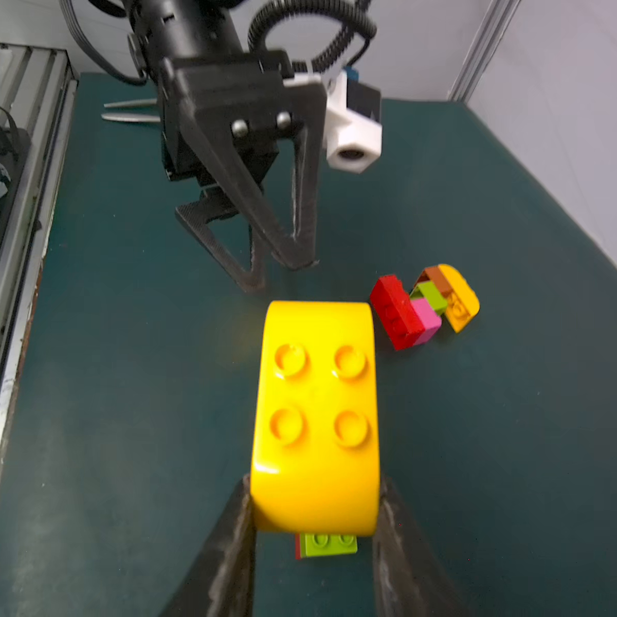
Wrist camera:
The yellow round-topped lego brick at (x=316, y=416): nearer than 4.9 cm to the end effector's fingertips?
yes

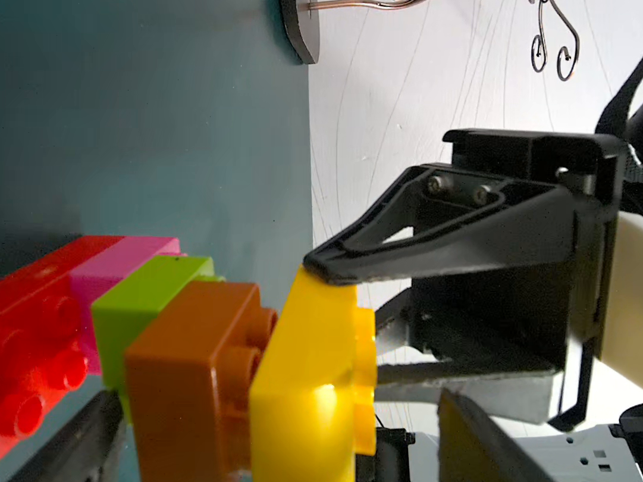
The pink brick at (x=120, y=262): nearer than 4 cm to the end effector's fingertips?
no

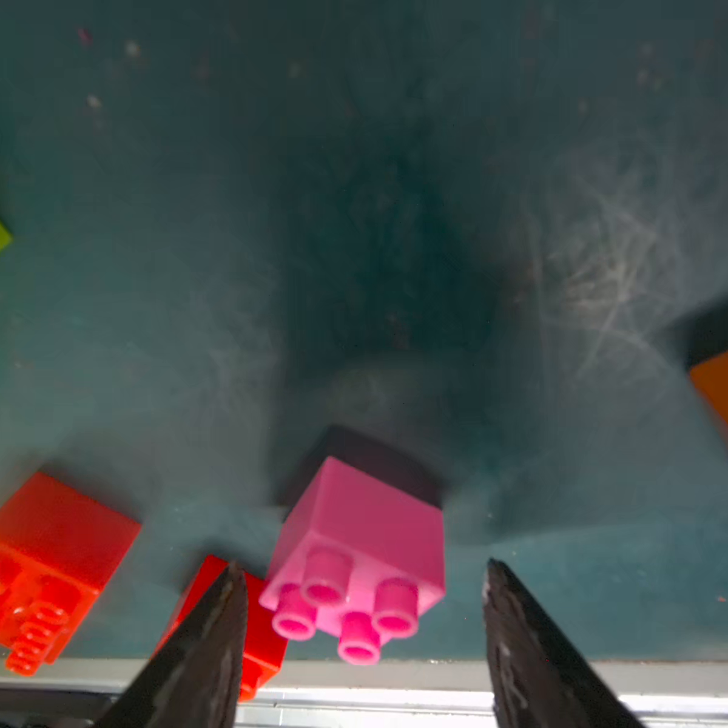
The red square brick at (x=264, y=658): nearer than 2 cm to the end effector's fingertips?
no

